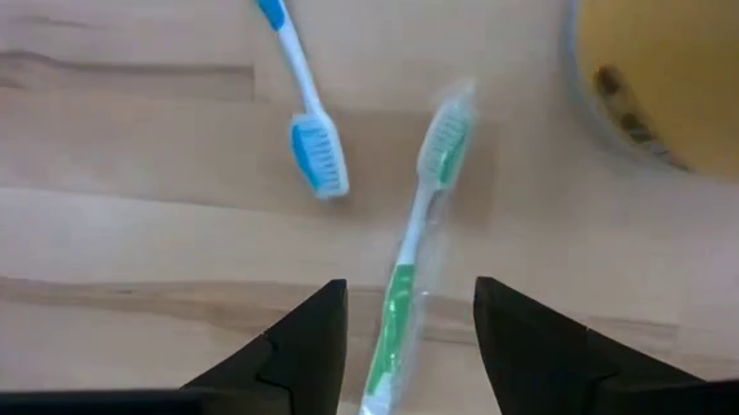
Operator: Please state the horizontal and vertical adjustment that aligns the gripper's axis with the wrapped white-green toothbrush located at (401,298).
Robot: 0.1 cm to the left / 3.6 cm down
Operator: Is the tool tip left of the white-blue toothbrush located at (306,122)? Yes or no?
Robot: no
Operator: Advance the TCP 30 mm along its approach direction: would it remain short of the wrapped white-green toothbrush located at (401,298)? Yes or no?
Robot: yes
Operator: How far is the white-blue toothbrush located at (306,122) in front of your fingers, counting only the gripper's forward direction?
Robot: 6.4 cm
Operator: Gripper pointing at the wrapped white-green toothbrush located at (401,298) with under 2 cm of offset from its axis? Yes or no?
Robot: no
